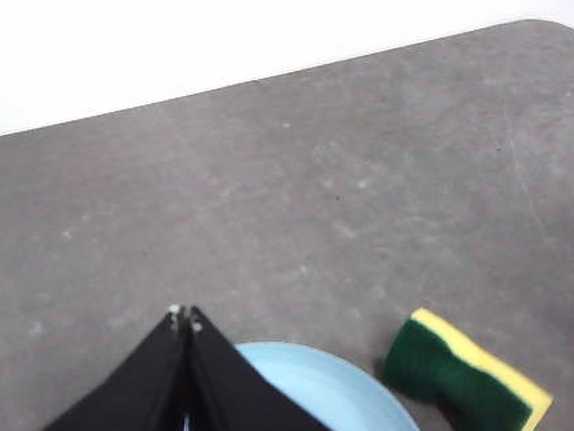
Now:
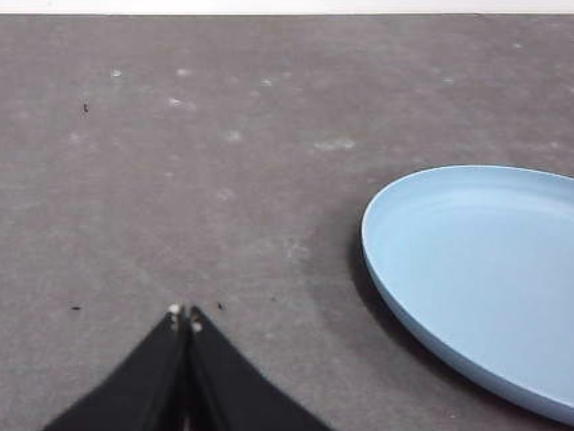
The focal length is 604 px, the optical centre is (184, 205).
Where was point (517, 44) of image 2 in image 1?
[285, 124]
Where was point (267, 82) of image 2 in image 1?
[67, 234]
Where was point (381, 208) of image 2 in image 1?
hidden
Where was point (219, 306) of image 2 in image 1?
out of view
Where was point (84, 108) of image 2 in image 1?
out of view
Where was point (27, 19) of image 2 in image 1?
out of view
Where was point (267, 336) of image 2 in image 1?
out of view
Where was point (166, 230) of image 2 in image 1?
out of view
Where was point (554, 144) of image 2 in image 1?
[303, 267]
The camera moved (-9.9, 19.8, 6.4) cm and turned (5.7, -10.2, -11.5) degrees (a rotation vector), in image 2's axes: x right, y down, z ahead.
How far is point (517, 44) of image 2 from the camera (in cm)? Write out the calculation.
In image 1: (285, 124)
Lens distortion: small
Without the rotation = (285, 124) rotated by (-5.7, 10.2, 11.5) degrees = (407, 216)
Disparity in y = 216 - 44 = 172 px
Pixels from centre = 216 - 205 = 11 px
Depth = (focal length * move down - pixels from centre * move ahead) / disparity = (604 * 19.8 - 11 * 6.4) / 172 = (11959.2 - 70.4) / 172 = 11888.8 / 172 = 69.1 cm
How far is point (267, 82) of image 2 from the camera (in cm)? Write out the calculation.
In image 1: (67, 234)
Lens distortion: small
Without the rotation = (67, 234) rotated by (-5.7, 10.2, 11.5) degrees = (165, 280)
Disparity in y = 280 - 82 = 198 px
Pixels from centre = 280 - 205 = 75 px
Depth = (focal length * move down - pixels from centre * move ahead) / disparity = (604 * 19.8 - 75 * 6.4) / 198 = (11959.2 - 480) / 198 = 11479.2 / 198 = 58.0 cm
